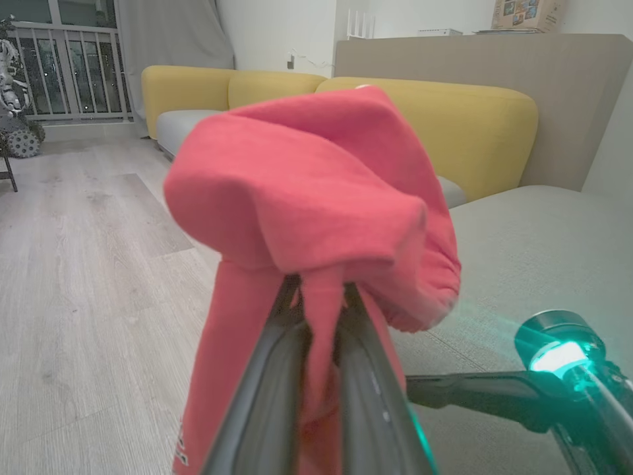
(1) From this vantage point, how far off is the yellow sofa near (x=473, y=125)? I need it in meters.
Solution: 1.154 m.
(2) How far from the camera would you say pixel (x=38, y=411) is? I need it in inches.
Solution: 26.3 in.
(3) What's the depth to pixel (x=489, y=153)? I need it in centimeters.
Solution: 113.6 cm.
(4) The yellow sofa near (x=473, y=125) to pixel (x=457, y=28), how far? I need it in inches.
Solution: 36.8 in.
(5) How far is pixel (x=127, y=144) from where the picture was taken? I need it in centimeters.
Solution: 283.8 cm.
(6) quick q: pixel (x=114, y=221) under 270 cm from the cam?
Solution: Yep.
